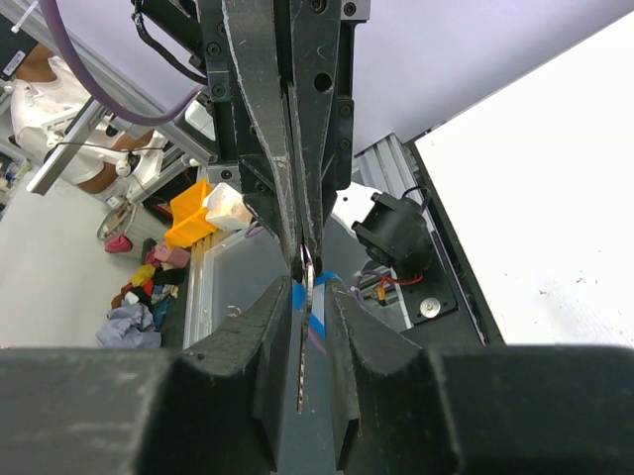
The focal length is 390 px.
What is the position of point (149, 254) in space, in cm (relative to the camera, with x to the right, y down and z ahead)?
(-111.0, 12.5, 260.1)

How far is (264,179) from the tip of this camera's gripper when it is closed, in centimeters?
6.5

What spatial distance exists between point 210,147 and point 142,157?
0.851 meters

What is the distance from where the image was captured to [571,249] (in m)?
0.482

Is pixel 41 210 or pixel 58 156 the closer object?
pixel 58 156

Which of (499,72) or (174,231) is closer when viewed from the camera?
(499,72)

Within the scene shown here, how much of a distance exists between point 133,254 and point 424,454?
292.6 centimetres

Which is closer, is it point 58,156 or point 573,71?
point 573,71

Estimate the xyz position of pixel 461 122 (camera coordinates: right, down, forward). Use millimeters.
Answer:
(259, -202, 689)

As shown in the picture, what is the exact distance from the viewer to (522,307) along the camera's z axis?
0.484 meters

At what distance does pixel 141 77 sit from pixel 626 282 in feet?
2.378

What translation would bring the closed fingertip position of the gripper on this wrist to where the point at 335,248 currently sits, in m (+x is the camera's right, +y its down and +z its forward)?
(0.040, 0.005, 0.574)

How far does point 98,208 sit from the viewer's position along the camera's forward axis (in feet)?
8.951

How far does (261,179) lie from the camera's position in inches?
7.51

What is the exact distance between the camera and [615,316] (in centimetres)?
42.2

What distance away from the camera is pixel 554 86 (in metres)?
0.612

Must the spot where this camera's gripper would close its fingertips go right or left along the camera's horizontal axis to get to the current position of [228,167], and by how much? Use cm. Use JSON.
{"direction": "left", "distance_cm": 4.3}

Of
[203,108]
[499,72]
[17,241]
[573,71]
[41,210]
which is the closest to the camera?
[203,108]

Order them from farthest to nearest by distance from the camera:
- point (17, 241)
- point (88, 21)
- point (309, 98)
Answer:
point (17, 241) → point (88, 21) → point (309, 98)

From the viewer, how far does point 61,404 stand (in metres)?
0.031

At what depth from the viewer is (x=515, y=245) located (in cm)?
52.6

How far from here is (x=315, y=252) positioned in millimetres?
144

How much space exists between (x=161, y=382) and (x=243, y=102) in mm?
170

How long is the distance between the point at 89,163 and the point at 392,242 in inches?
48.91

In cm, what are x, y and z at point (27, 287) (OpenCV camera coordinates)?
(-155.7, 27.8, 208.5)

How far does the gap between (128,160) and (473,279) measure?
118.9 centimetres

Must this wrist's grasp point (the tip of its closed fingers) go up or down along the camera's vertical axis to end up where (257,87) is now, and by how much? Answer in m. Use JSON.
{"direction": "up", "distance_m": 0.080}
